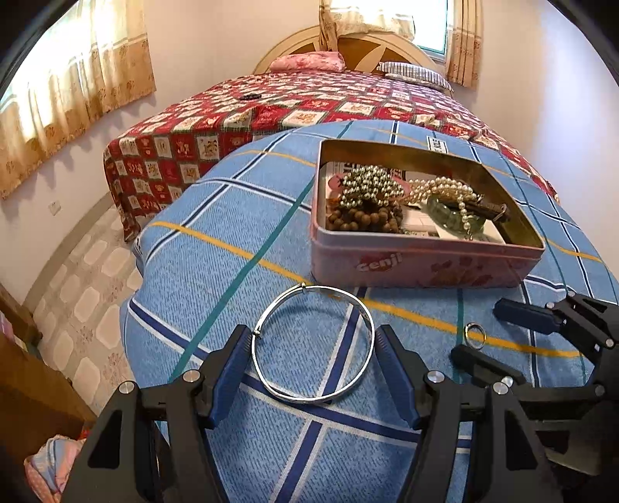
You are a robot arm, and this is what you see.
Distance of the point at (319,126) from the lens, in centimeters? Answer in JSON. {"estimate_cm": 34.5}
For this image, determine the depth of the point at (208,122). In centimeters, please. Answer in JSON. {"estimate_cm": 49.5}
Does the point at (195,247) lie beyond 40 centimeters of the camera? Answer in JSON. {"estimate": false}
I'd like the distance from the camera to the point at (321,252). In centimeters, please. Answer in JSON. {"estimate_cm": 14.1}
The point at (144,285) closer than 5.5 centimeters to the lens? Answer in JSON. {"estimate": false}
